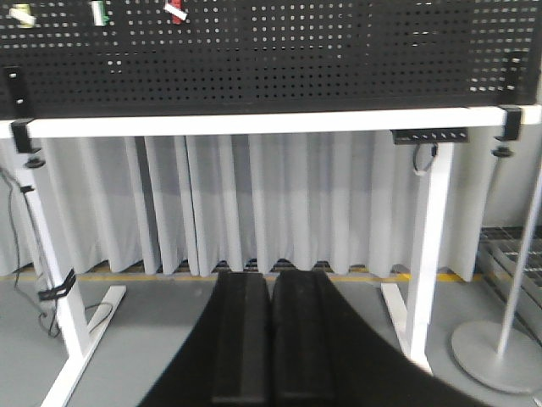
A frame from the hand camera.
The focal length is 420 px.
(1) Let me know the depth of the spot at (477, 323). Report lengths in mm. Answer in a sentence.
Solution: From the lens, the spot at (477, 323) is about 1416 mm away.
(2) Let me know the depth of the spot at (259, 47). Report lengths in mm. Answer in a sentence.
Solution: From the lens, the spot at (259, 47) is about 716 mm away.
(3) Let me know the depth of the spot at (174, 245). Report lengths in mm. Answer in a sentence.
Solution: From the lens, the spot at (174, 245) is about 1687 mm away.
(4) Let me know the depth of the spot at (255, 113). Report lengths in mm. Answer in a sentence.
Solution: From the lens, the spot at (255, 113) is about 761 mm away.
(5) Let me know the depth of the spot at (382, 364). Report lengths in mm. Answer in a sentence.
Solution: From the lens, the spot at (382, 364) is about 73 mm away.
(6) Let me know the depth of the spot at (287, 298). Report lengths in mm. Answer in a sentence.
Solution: From the lens, the spot at (287, 298) is about 97 mm away.
